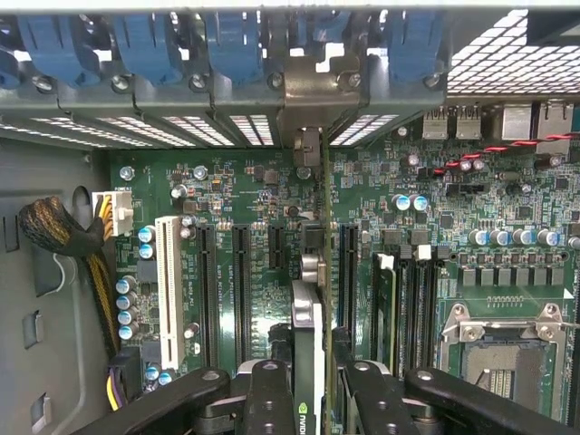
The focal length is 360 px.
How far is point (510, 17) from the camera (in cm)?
8.8
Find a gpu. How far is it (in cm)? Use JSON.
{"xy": [307, 313], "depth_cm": 13.3}
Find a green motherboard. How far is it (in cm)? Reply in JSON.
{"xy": [246, 181], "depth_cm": 20.3}
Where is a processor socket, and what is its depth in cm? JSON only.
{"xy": [503, 354], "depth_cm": 21.2}
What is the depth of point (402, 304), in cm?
20.9
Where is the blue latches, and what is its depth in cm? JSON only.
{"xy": [146, 46], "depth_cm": 7.8}
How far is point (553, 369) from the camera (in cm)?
21.5
